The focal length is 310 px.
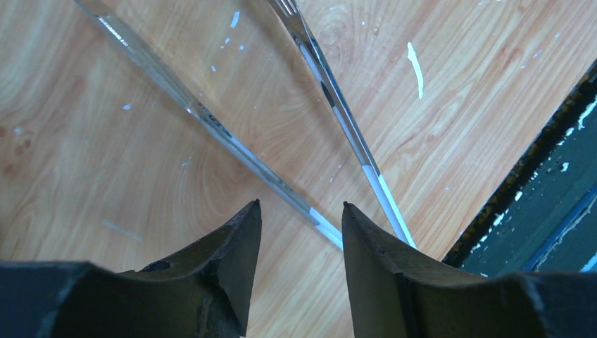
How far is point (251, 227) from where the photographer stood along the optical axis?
0.396 feet

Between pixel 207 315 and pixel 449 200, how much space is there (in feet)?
0.651

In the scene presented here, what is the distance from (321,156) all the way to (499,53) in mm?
130

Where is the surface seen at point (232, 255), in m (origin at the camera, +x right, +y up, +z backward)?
(-0.020, -0.024, -0.087)

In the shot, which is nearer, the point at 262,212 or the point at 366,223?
the point at 366,223

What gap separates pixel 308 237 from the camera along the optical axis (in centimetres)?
20.2

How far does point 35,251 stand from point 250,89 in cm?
14.9

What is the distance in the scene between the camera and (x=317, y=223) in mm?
200

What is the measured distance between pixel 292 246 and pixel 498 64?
0.580 feet

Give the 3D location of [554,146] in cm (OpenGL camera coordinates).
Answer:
(18.8, 1.9, -22.7)

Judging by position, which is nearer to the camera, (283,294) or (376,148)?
(376,148)

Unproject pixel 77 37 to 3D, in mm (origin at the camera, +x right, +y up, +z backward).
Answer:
(-105, 62, -140)

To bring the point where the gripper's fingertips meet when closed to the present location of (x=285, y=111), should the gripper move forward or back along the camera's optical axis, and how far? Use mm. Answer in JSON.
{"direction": "forward", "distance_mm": 23}

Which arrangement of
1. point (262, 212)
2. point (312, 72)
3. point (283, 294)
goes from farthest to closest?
point (283, 294), point (262, 212), point (312, 72)

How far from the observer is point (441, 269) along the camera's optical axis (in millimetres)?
74

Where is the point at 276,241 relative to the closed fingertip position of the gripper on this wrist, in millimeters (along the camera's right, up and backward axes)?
(-17, -27, -48)

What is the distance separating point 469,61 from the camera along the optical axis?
18.7 cm

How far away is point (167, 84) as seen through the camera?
0.506 feet

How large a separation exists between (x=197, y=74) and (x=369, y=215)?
0.138 meters

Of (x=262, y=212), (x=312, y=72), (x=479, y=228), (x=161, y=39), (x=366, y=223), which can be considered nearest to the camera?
(x=366, y=223)

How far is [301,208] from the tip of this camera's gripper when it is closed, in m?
0.045

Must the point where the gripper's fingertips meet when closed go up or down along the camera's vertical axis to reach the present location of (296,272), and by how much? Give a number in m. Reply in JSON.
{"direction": "down", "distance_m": 0.052}

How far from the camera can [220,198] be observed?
18.0cm

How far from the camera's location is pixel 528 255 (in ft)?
0.838

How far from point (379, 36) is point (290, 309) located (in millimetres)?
189

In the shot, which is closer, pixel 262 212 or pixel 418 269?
pixel 418 269

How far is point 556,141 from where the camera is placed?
0.226 m
